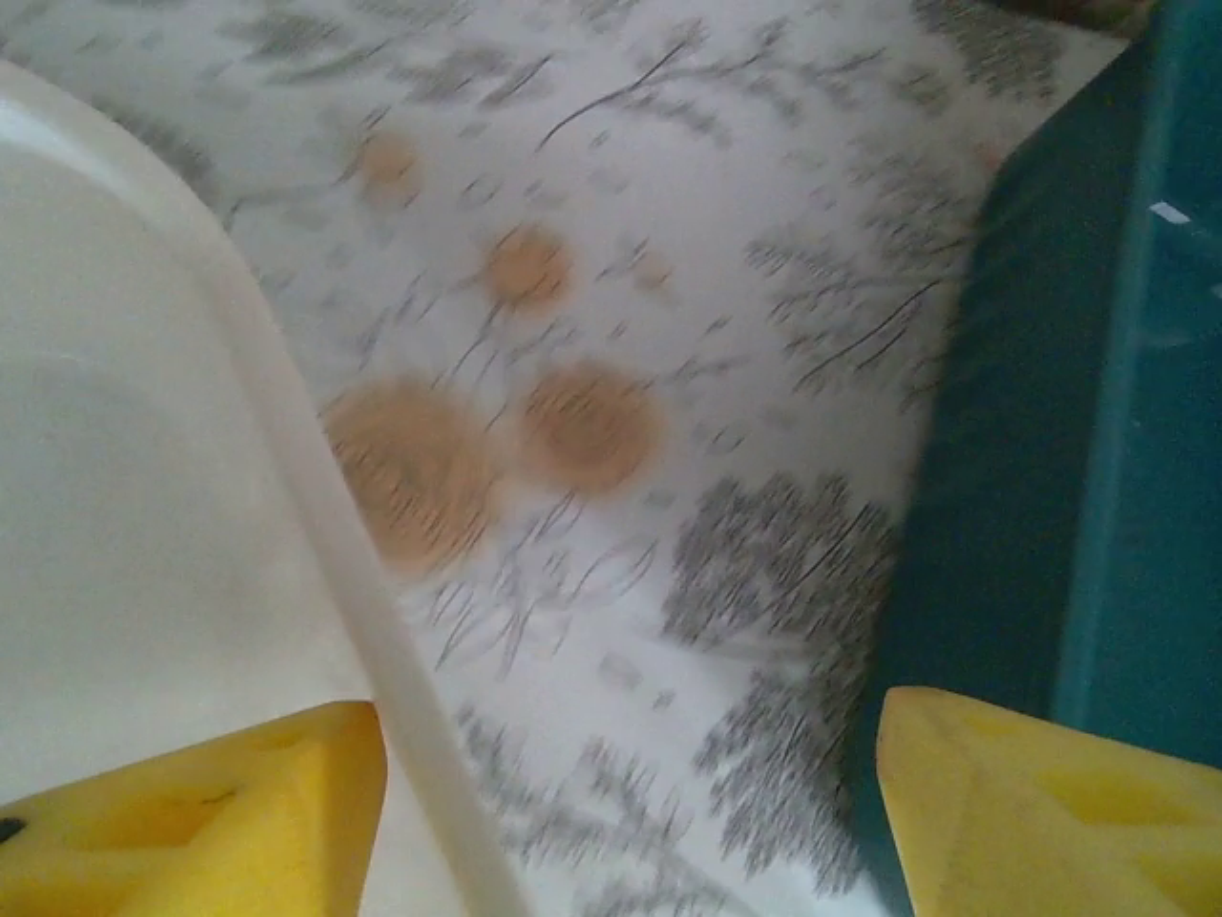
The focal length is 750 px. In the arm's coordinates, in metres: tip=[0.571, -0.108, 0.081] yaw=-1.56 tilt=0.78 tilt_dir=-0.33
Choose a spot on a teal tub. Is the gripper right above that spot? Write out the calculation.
Teal tub: at (1070, 459)
Going straight down, the gripper lands at: (543, 712)
Error right in the image ≈ 0.081 m
Error up in the image ≈ 0.042 m
Image right, in the arm's axes = (cos(yaw), sin(yaw)) = (cos(-1.56), sin(-1.56)) = (0.011, -1.000)
Image up, in the arm's axes = (-sin(yaw), cos(yaw)) = (1.000, 0.011)
Move = error right × image right + error up × image up = 0.081 × (0.011, -1.000) + 0.042 × (1.000, 0.011) = (0.043, -0.081) m
Target = tip + move = (0.571, -0.108) + (0.043, -0.081) = (0.614, -0.189) m
Length of the move = √(0.043² + (-0.081)²) = 0.092 m
Lined up (within 0.02 m)? 0.092 ≥ 0.02, so no
